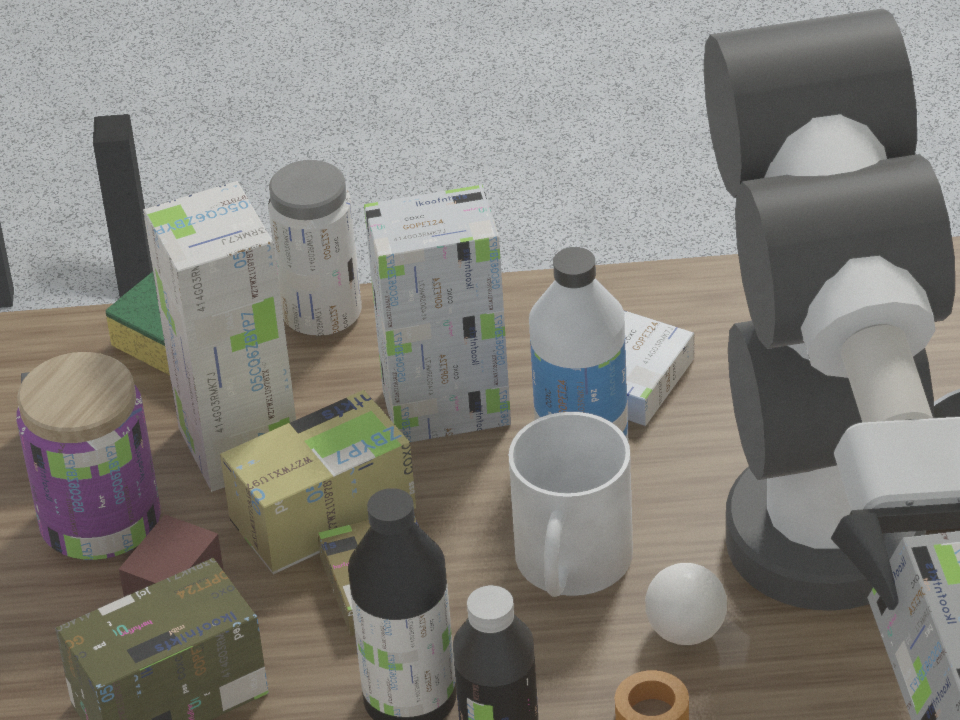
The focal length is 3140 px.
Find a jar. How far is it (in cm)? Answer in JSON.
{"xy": [87, 455], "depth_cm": 219.7}
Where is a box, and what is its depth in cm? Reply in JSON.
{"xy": [166, 652], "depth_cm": 209.6}
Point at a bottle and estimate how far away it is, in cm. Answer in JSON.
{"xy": [578, 344], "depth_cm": 222.7}
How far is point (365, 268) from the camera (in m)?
3.884
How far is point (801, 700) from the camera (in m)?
2.139
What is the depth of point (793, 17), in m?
4.220
